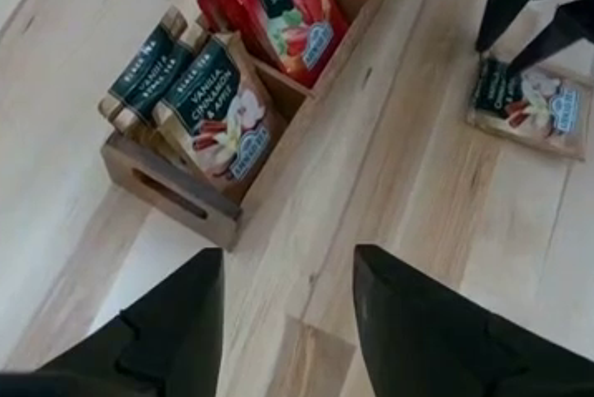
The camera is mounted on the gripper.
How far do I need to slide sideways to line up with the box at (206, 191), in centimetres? Left 3 centimetres.
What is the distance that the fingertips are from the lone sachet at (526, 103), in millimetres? Approx. 294 millimetres.
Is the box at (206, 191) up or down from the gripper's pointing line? Down.
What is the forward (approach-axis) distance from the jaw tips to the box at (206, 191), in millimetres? Approx. 124 millimetres.
